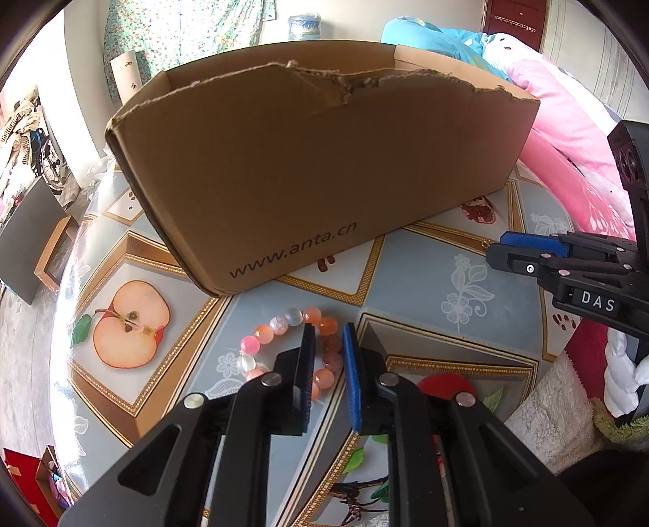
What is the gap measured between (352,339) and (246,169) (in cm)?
8.0

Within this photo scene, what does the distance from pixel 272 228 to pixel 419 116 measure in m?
0.087

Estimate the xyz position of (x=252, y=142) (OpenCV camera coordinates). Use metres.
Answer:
(-0.024, -0.043, 0.072)

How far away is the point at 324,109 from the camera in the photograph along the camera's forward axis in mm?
73

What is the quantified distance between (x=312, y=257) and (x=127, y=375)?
0.139 meters

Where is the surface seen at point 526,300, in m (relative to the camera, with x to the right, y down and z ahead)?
(0.151, 0.020, 0.141)

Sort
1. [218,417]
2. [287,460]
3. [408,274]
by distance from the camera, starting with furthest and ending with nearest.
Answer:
[408,274], [287,460], [218,417]

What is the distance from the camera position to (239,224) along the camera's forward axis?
0.099 meters

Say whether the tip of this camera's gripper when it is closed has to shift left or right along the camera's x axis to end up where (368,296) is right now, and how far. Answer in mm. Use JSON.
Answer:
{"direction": "right", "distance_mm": 25}

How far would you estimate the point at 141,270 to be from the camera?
14.7 centimetres

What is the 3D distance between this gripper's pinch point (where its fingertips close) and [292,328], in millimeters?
18

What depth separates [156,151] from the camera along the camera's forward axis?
5.7 cm

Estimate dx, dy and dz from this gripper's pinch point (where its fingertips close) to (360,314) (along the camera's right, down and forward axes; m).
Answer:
(0.020, -0.012, 0.006)

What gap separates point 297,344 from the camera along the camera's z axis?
0.413 feet

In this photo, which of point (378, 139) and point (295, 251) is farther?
point (295, 251)

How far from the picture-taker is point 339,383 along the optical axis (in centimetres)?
11.5

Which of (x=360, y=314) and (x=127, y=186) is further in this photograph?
(x=127, y=186)

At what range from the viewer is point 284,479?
8.6 centimetres

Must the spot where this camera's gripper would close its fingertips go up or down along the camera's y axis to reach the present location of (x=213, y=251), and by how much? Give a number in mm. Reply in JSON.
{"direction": "up", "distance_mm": 45}

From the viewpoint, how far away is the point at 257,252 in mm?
120

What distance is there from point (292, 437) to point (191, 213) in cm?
10.8

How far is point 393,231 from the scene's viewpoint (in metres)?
0.171

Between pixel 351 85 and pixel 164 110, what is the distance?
0.061m

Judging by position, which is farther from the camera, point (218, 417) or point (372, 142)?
point (372, 142)

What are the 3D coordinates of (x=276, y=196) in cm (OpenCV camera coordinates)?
(-2.0, -3.1, 9.7)

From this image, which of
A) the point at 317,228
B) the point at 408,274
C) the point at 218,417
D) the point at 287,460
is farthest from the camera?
the point at 408,274

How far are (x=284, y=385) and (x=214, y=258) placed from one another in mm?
66
